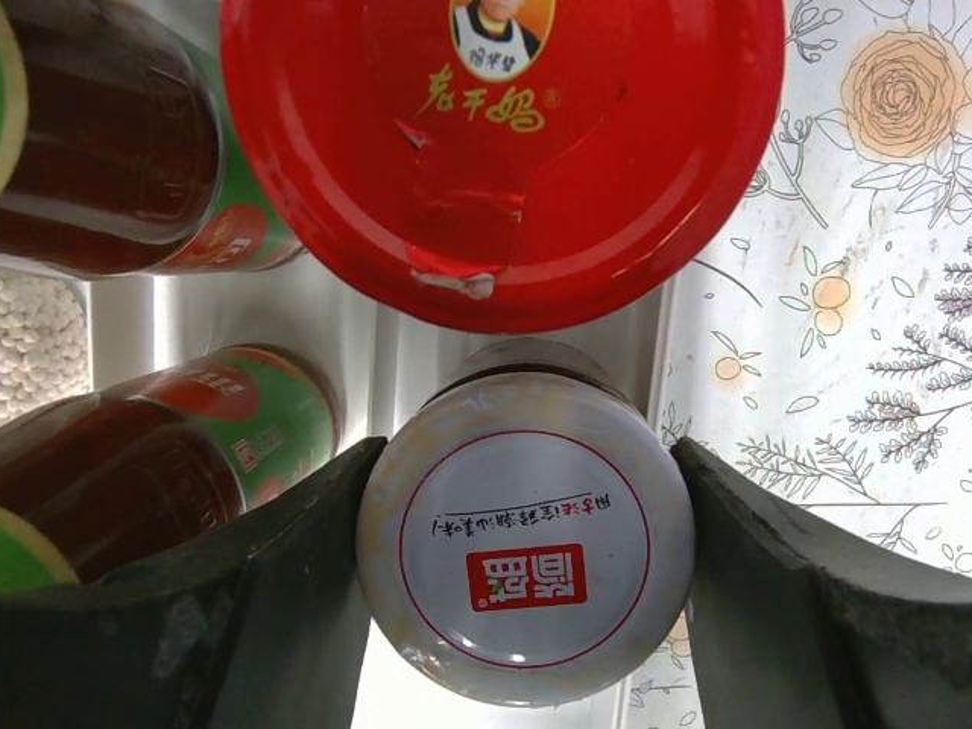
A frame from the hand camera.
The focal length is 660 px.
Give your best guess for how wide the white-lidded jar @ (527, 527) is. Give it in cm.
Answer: It measures about 6.0 centimeters.
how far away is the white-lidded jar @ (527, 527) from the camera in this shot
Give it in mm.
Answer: Roughly 113 millimeters.
